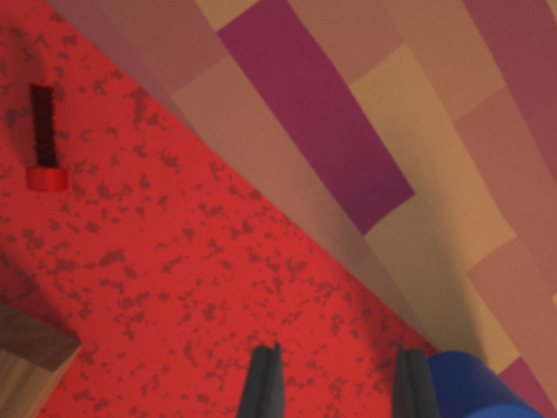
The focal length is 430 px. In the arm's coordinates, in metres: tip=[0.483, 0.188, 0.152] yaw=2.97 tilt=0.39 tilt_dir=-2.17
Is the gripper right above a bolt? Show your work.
Bolt: at (46, 144)
Where the gripper would land: (310, 292)
Error right in the image ≈ -0.091 m
Error up in the image ≈ 0.059 m
Image right, in the arm's axes = (cos(yaw), sin(yaw)) = (cos(2.97), sin(2.97)) = (-0.985, 0.171)
Image up, in the arm's axes = (-sin(yaw), cos(yaw)) = (-0.171, -0.985)
Move = error right · image right + error up · image up = -0.091 · (-0.985, 0.171) + 0.059 · (-0.171, -0.985) = (0.080, -0.074) m
Goal = tip + move = (0.483, 0.188) + (0.080, -0.074) = (0.563, 0.114) m
Distance to move = √(0.080² + (-0.074)²) = 0.109 m
Lined up (within 0.02 m)? 0.109 ≥ 0.02, so no
